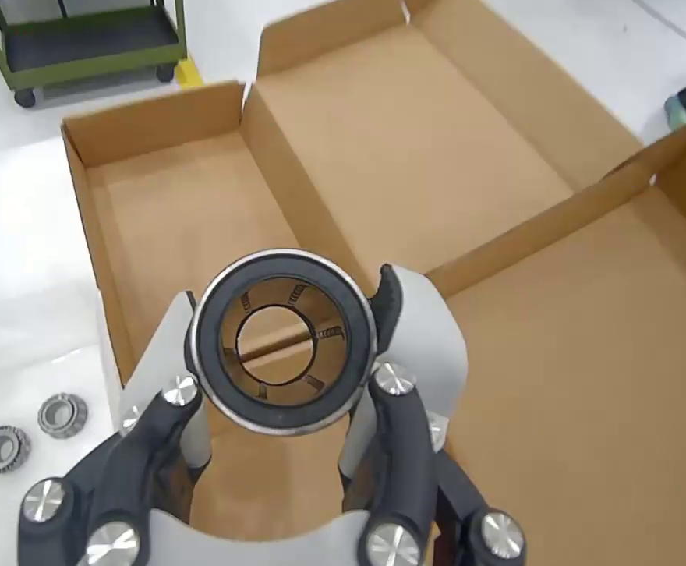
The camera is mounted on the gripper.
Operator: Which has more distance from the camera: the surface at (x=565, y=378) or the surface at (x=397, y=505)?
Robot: the surface at (x=565, y=378)
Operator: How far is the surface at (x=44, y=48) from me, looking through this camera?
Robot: around 1100 millimeters
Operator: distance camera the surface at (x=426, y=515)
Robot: around 66 millimeters
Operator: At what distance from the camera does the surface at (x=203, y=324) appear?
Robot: around 97 millimeters
